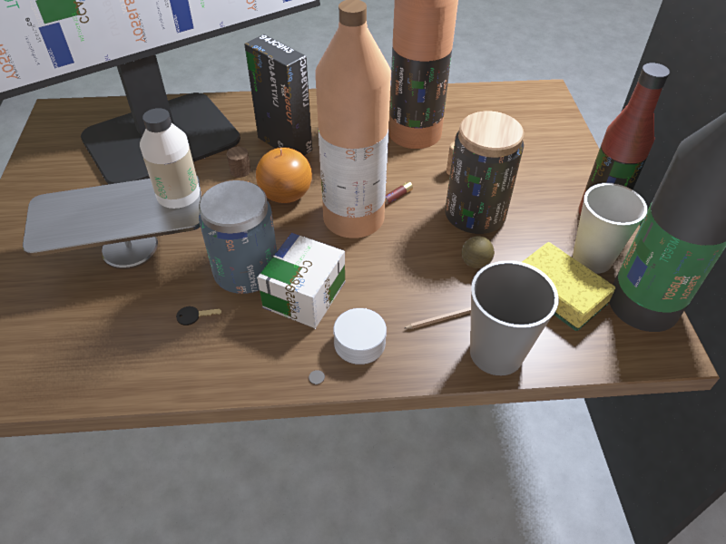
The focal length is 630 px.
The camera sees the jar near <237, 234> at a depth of 0.729 metres.
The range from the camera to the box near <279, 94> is 0.912 metres.
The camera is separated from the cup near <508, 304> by 0.736 metres.
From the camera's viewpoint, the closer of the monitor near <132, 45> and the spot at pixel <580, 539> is the monitor near <132, 45>.
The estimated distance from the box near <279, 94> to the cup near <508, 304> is 0.451 metres.
